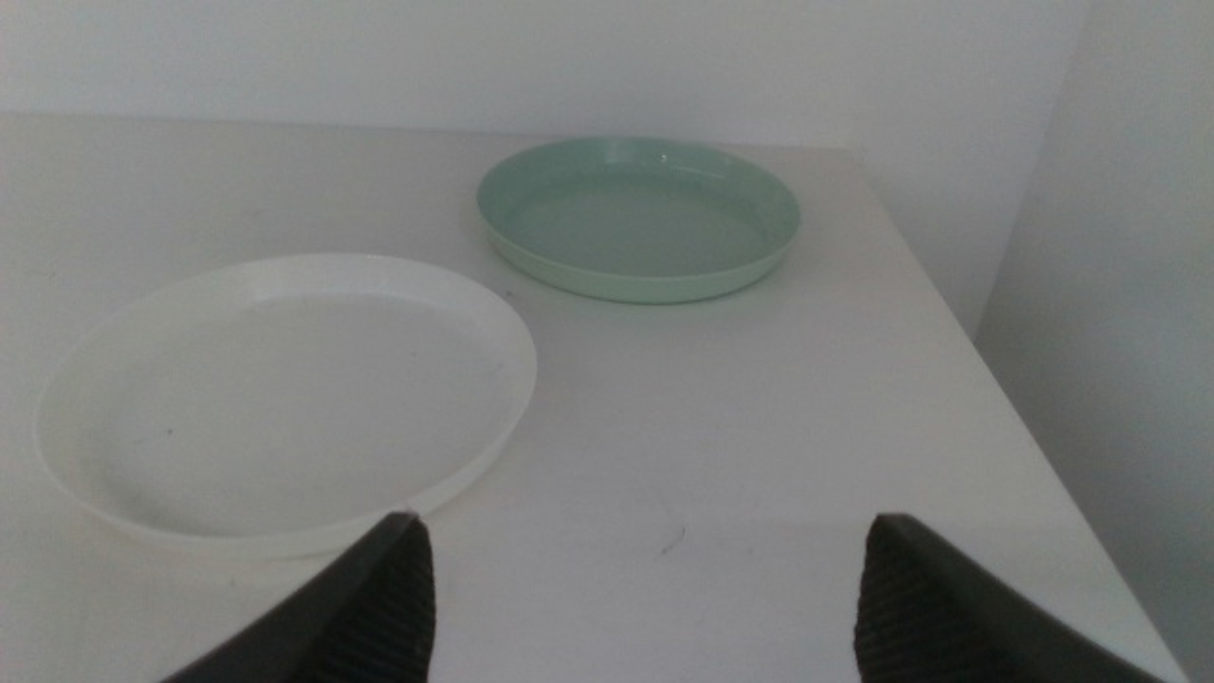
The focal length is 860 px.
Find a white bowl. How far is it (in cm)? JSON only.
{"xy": [287, 401], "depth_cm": 36.6}
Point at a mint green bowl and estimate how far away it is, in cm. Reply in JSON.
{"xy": [640, 213], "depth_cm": 53.7}
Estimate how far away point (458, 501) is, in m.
0.327
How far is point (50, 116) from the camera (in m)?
0.593
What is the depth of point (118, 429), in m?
0.346
